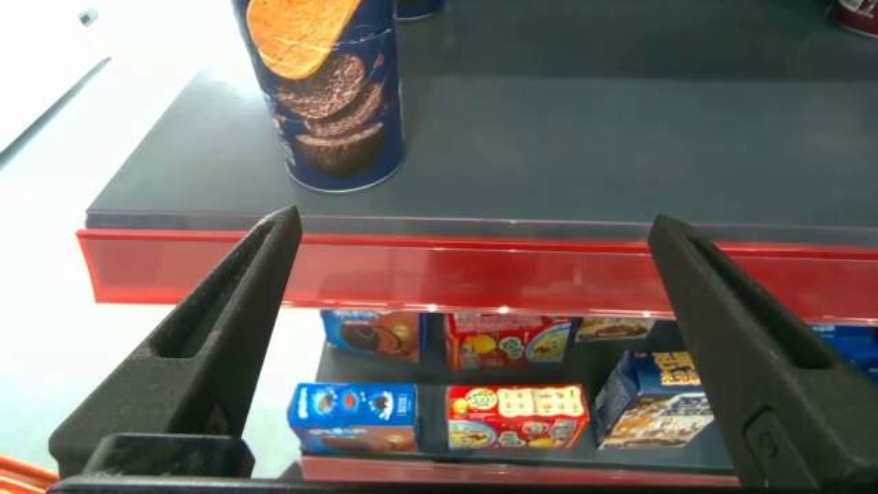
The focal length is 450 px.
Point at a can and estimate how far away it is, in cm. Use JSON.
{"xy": [321, 47], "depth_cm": 17.9}
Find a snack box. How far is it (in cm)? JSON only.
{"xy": [511, 417], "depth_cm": 46.3}
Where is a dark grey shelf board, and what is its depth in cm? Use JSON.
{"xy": [605, 114], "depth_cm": 27.1}
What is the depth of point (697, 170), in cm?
23.6
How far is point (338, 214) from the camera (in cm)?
22.0
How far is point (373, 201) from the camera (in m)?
0.225
